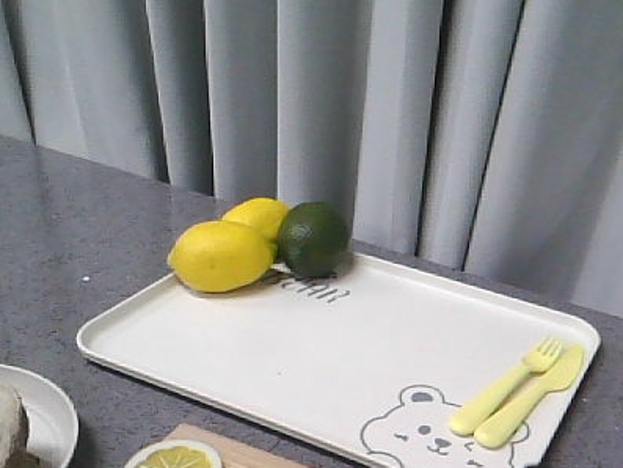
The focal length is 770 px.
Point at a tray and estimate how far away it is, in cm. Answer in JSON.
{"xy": [360, 361], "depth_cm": 62.8}
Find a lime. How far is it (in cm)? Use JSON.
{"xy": [314, 236], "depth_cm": 70.2}
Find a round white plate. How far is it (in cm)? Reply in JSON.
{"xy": [54, 418], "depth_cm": 51.9}
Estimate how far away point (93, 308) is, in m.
0.67
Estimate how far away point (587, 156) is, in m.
0.74
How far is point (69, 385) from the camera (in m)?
0.57
